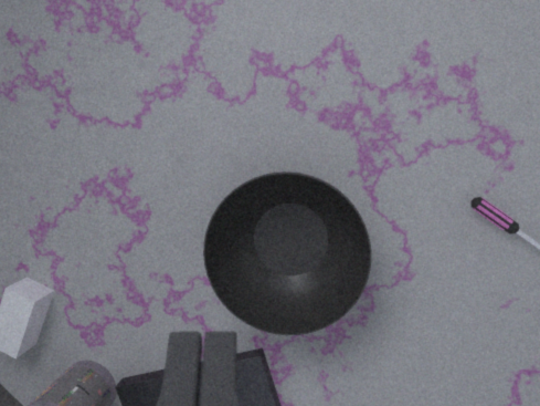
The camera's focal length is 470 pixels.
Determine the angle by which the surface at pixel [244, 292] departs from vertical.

29 degrees

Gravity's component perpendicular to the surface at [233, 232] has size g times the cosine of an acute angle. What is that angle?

47 degrees

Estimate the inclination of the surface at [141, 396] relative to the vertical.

90 degrees

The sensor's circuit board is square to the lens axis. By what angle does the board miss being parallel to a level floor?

11 degrees

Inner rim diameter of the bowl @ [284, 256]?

14.1 cm

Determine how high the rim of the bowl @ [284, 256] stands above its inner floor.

6.3 cm

